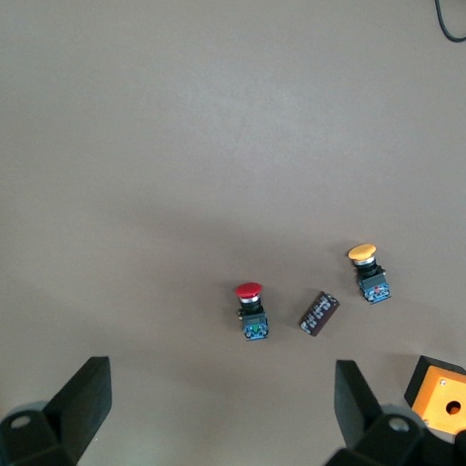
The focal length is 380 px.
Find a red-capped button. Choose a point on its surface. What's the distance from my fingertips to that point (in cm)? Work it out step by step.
Where the fingertips would meet: pixel (226, 369), depth ≈ 16.4 cm
Red-capped button: pixel (250, 290), depth ≈ 54.4 cm
Forward = object depth - fingertip depth = 54.4 - 16.4 = 38.0 cm
Right of the fingertips ≈ 0.9 cm
Down from the fingertips ≈ 2.6 cm
Distance = √(forward² + right² + down²) = √(38.0² + 0.9² + 2.6²) = 38.1 cm
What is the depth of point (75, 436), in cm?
12.1
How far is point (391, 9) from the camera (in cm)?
50.4
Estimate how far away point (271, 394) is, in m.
0.594
